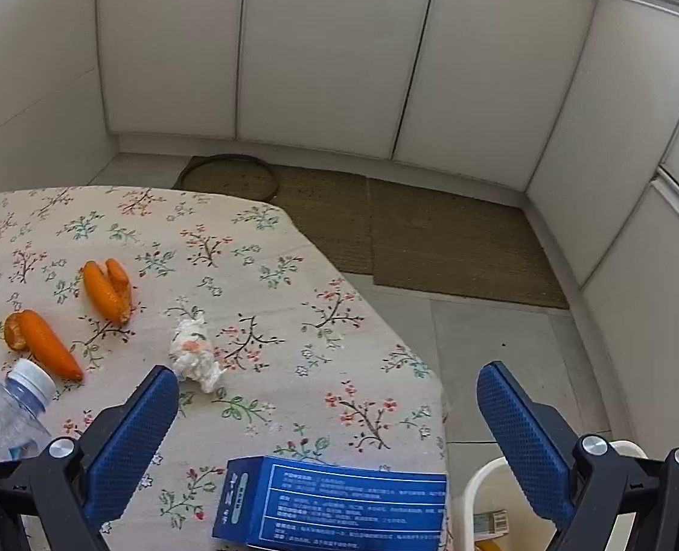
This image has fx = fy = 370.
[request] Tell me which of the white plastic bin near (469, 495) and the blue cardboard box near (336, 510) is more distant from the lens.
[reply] The white plastic bin.
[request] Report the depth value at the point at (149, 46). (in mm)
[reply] 689 millimetres.
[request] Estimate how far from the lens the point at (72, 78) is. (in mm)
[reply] 623 millimetres.
